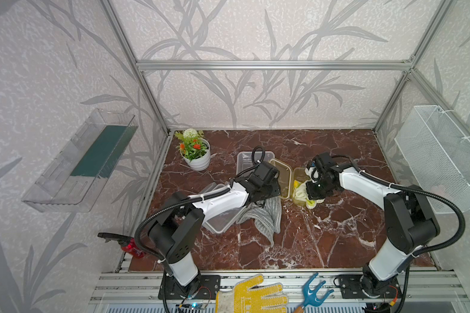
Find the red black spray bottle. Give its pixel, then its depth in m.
(127, 243), 0.728 m
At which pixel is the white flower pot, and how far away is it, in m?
(202, 163), 1.014 m
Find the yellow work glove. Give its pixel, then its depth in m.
(248, 308), 0.709 m
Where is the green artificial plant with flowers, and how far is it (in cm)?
(192, 144), 94.5 cm
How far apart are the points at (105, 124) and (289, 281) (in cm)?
86.3
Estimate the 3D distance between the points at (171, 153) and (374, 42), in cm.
106.3
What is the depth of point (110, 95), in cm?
83.6
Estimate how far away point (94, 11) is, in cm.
75.0
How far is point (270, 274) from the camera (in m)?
0.784
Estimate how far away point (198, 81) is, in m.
1.040
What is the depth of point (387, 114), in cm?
115.4
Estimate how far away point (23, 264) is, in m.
0.534
